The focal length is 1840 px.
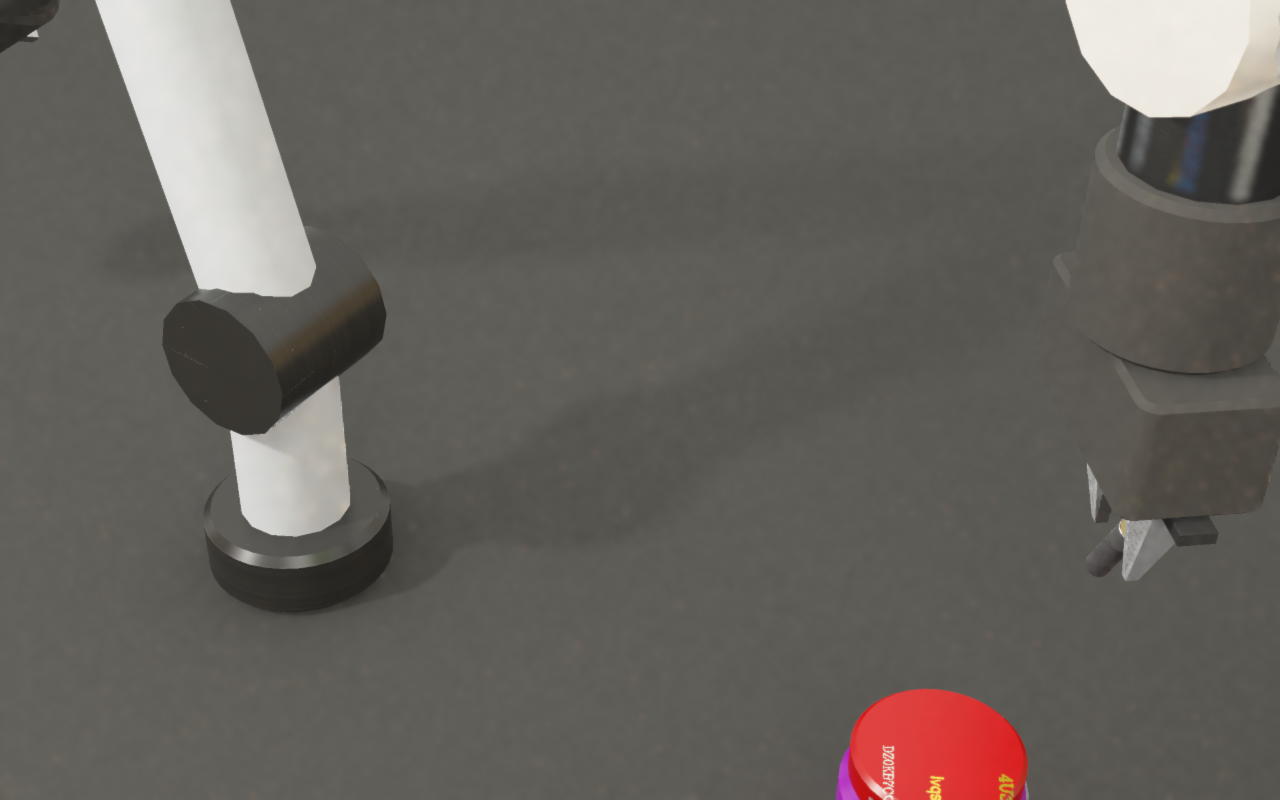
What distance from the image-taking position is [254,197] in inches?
30.90

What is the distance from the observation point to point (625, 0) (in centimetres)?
146.8

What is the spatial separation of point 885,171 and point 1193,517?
0.62 meters

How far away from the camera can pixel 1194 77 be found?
566mm

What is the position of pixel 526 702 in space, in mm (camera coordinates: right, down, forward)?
(-52, 138, 838)

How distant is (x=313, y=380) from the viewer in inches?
32.19

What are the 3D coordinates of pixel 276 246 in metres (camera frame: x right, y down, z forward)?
(-0.158, -0.067, 0.797)

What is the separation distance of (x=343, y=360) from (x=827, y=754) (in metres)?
0.28

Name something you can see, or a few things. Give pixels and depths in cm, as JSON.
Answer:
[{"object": "battery", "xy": [1107, 552], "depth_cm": 73.1}]

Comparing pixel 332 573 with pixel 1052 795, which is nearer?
pixel 1052 795

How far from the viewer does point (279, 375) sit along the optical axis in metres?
0.79

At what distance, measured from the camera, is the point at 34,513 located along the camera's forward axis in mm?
940

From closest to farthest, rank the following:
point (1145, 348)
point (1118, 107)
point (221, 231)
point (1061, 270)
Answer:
1. point (1145, 348)
2. point (1061, 270)
3. point (221, 231)
4. point (1118, 107)

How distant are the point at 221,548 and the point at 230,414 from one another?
0.266ft

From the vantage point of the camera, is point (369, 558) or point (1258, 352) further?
point (369, 558)

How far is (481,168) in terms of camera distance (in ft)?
4.07

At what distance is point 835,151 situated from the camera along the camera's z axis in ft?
4.17

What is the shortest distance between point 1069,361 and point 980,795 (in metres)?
0.17
